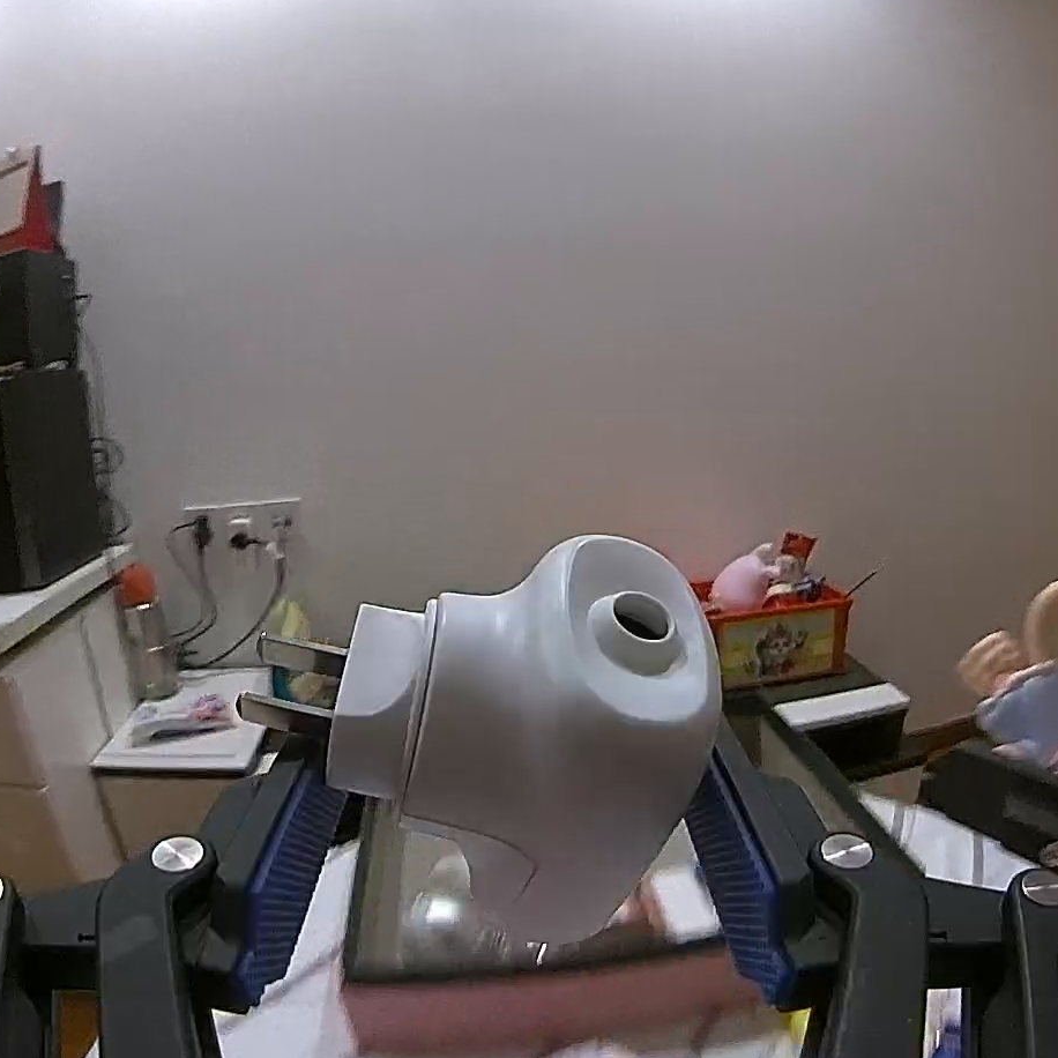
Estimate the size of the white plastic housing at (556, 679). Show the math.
True size ≈ 5.1 cm
Endpoints: (427, 830), (662, 556)
Size in the image = √((662 - 427)² + (830 - 556)²) = 361 px
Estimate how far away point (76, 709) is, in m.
1.00
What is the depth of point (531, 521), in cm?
139.5
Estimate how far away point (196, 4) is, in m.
1.11
